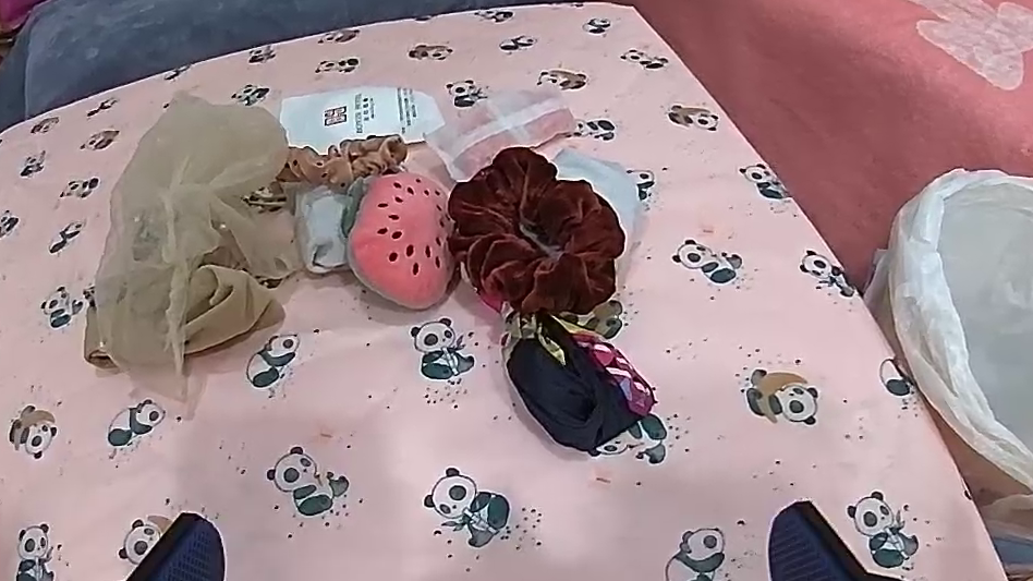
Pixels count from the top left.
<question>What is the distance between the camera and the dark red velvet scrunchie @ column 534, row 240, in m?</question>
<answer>0.303 m</answer>
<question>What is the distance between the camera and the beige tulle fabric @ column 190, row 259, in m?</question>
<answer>0.287 m</answer>
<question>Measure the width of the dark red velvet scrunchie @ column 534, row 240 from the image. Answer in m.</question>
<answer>0.064 m</answer>
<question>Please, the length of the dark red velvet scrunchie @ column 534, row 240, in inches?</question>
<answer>3.5 in</answer>
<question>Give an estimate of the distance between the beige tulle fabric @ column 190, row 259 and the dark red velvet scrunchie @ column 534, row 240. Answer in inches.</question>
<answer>6.3 in</answer>
